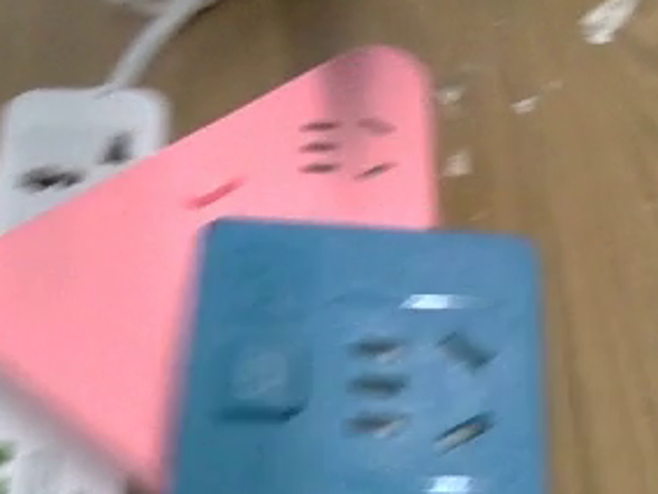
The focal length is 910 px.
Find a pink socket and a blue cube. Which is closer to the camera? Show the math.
Pink socket: pixel (165, 267), depth ~ 21.5 cm
Blue cube: pixel (353, 411), depth ~ 14.4 cm
Comparison: 14.4 < 21.5
Answer: blue cube
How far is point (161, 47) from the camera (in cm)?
32.1
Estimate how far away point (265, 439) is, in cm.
14.1
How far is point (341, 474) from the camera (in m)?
0.140
